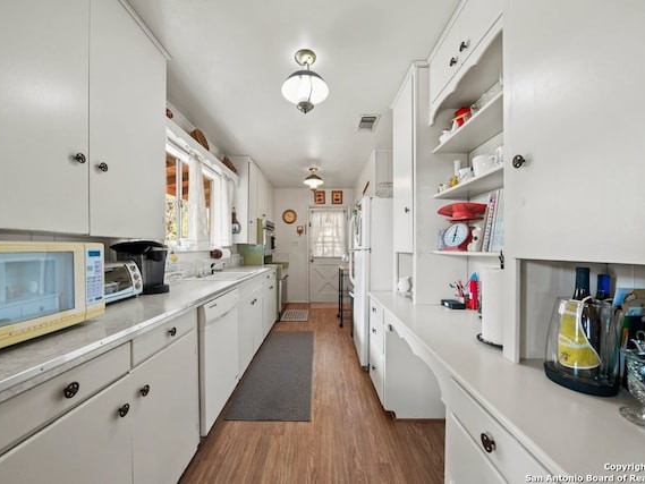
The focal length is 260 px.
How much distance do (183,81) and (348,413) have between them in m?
2.79

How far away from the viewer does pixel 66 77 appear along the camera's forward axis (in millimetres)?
1032

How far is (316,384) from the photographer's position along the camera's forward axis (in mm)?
2342

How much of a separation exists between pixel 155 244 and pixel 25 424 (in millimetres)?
1095

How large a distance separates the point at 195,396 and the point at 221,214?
242 centimetres

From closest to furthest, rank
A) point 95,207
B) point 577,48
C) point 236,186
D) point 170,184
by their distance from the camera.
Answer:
point 577,48 → point 95,207 → point 170,184 → point 236,186

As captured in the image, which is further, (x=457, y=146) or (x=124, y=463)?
(x=457, y=146)

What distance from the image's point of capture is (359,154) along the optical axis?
377 centimetres

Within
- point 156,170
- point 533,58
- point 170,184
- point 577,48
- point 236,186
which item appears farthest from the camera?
point 236,186

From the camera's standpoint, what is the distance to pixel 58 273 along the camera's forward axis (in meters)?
0.86

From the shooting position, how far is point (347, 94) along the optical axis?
2212mm

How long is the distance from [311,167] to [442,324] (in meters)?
3.44

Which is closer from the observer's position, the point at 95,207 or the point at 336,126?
the point at 95,207

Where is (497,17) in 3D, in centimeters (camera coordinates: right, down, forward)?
(71, -91, 109)

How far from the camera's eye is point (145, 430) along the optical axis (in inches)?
41.0

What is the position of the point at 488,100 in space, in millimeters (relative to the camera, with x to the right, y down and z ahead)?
(827, -712, 1346)

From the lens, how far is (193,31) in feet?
5.04

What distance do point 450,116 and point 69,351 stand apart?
2.21 meters

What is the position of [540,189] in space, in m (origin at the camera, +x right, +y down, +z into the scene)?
(0.66, -0.16, 0.82)

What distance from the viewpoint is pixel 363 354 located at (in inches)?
103

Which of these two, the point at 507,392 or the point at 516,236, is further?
the point at 516,236

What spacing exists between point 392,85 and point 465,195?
106 centimetres

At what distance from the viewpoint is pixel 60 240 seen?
129 centimetres
